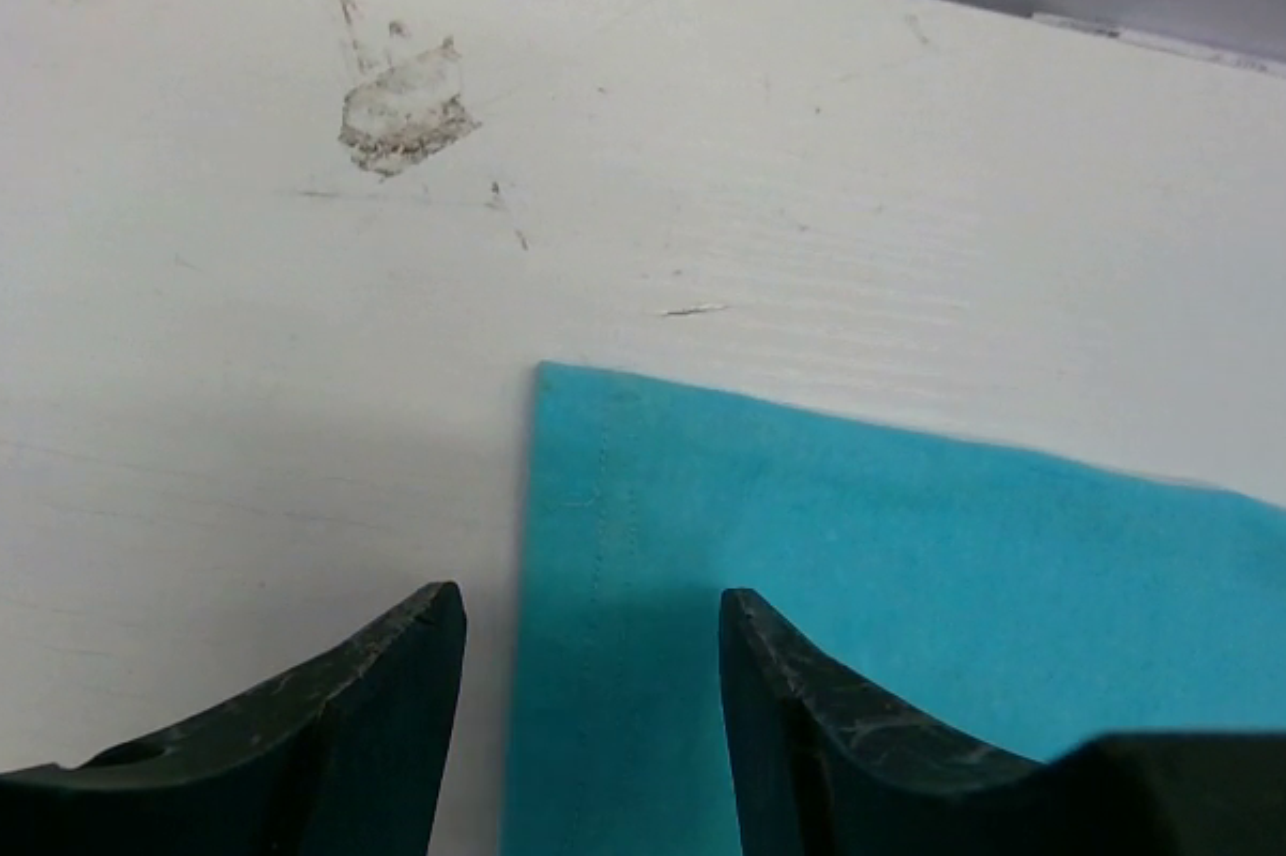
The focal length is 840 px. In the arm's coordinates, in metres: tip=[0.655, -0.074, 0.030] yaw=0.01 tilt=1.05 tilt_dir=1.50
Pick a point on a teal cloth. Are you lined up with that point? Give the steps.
Teal cloth: at (1045, 600)
Where the gripper would land if lowered vertically: (581, 608)
Gap right in the image ≈ 0.094 m
Gap up in the image ≈ 0.001 m
Image right, in the arm's axes = (cos(yaw), sin(yaw)) = (cos(0.01), sin(0.01)) = (1.000, 0.010)
Image up, in the arm's axes = (-sin(yaw), cos(yaw)) = (-0.010, 1.000)
Move = gap right * image right + gap up * image up = 0.094 * (1.000, 0.010) + 0.001 * (-0.010, 1.000) = (0.094, 0.002) m
New position = tip + move = (0.655, -0.074) + (0.094, 0.002) = (0.749, -0.072) m
Distance to move = sqrt(0.094^2 + 0.002^2) = 0.094 m
Lined up (within 0.02 m)? 0.094 >= 0.02, so no
